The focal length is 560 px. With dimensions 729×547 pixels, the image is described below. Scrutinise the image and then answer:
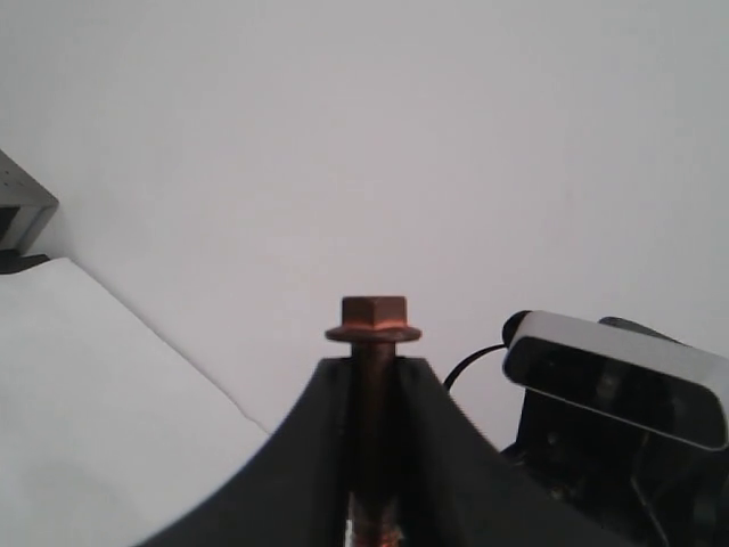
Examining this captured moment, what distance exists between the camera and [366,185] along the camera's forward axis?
0.678 metres

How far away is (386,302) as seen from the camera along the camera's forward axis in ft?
0.366

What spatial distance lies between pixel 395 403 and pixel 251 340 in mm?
649

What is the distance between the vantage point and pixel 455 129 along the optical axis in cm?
65.2

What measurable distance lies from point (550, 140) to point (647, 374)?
0.506m

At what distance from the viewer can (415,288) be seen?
68.4 centimetres

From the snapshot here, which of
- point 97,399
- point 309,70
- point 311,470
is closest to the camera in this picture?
point 311,470

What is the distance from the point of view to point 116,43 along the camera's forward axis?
2.319ft

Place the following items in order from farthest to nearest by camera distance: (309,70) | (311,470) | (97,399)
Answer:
(309,70) > (97,399) > (311,470)

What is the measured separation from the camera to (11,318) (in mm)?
603

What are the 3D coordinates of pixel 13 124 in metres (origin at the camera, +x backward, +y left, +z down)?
(-0.747, 0.462, -0.163)

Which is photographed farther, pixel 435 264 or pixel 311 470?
pixel 435 264

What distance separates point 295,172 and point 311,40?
15.5 centimetres

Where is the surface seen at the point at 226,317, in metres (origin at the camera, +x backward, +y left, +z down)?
(-0.731, 0.181, 0.089)

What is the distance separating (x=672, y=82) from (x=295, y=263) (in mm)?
471

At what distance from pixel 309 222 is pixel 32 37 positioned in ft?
1.408

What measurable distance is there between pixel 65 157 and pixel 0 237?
12.7cm

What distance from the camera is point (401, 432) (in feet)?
0.324

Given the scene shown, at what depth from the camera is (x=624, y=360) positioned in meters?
0.175

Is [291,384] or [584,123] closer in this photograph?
[584,123]

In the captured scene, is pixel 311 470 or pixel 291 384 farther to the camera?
pixel 291 384

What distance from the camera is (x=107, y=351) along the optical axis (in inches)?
26.17

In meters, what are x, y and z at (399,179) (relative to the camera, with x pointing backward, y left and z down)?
(-0.670, -0.041, -0.083)
